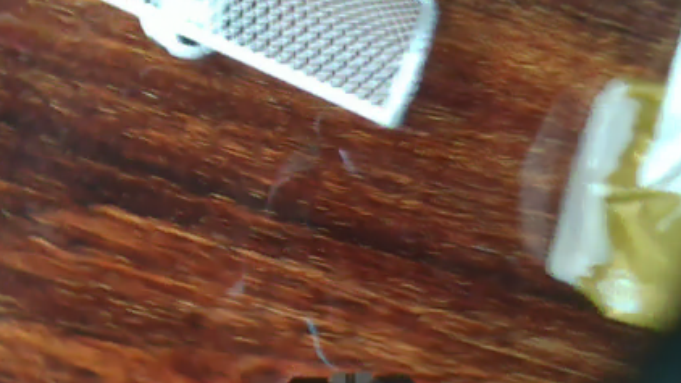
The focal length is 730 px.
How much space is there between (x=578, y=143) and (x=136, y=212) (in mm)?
196

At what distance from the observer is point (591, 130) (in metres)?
0.30

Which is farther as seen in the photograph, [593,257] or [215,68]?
[215,68]

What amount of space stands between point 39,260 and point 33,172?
0.126 ft

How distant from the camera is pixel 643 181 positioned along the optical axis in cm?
28.3

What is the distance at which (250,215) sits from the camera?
12.59 inches

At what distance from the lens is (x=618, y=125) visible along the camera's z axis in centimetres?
29.4

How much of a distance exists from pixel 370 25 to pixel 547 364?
17.1 centimetres

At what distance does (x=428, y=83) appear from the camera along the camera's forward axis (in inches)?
12.48

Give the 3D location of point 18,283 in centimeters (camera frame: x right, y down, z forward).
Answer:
(-13.8, 4.0, 32.0)

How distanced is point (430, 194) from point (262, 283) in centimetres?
8.4

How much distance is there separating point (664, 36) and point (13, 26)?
28.0cm

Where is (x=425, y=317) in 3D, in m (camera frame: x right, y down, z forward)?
(0.038, 0.056, 0.325)

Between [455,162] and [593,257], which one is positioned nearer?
[593,257]

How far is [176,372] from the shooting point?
324 mm

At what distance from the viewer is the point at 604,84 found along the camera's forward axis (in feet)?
1.04

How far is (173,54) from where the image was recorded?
31.4 centimetres

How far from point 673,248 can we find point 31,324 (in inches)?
10.58

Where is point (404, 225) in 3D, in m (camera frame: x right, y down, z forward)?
(0.028, 0.015, 0.321)

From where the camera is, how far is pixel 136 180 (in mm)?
318
